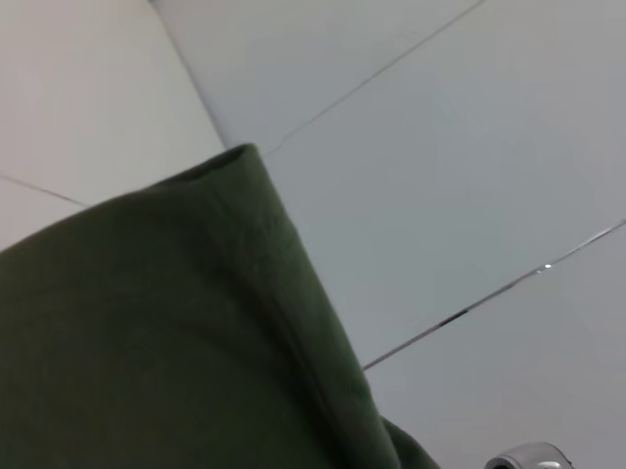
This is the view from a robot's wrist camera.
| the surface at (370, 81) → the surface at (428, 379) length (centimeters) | 44.7 |
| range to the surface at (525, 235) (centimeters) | 79.0 |
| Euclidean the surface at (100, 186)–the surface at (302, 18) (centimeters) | 55.3 |
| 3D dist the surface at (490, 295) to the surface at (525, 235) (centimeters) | 9.1 |
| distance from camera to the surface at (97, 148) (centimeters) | 58.5 |
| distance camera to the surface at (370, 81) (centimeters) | 90.8 |
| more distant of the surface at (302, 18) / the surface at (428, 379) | surface at (302, 18) |
